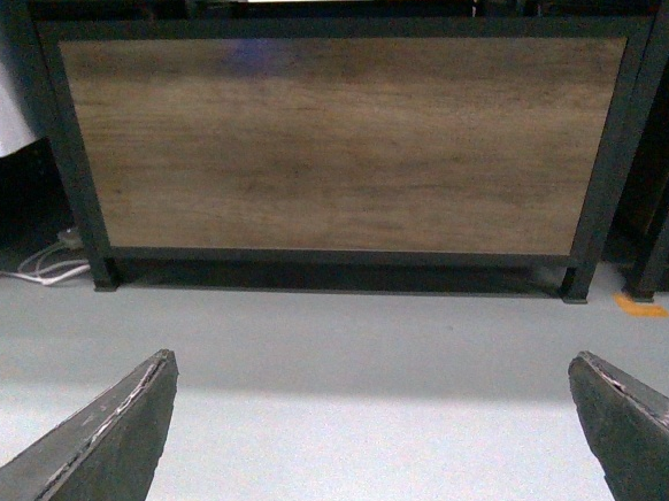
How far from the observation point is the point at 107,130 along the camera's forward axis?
2.759 ft

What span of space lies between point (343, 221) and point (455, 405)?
39.6 cm

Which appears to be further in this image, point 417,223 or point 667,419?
point 417,223

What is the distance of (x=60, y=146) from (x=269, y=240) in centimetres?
42.5

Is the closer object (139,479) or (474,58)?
(139,479)

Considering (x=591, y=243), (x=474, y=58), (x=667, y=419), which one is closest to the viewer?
(x=667, y=419)

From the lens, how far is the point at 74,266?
3.711 ft

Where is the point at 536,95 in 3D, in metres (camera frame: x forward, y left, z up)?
(0.776, -0.340, 0.260)

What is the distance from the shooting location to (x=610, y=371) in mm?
89

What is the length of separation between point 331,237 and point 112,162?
1.457 ft

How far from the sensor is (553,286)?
102.3 centimetres

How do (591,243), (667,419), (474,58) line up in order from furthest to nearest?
1. (591,243)
2. (474,58)
3. (667,419)

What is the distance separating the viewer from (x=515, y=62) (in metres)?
0.753

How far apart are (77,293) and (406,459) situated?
0.808 m

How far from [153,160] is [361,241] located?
42.9cm

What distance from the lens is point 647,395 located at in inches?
3.21

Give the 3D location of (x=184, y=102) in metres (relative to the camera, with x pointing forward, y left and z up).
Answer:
(0.807, 0.263, 0.259)

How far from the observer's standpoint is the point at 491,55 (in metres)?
0.749

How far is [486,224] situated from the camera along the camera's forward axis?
2.940ft

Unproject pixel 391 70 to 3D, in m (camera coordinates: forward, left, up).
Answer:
(0.766, -0.094, 0.298)

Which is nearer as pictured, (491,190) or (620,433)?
(620,433)

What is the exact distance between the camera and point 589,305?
0.967 m
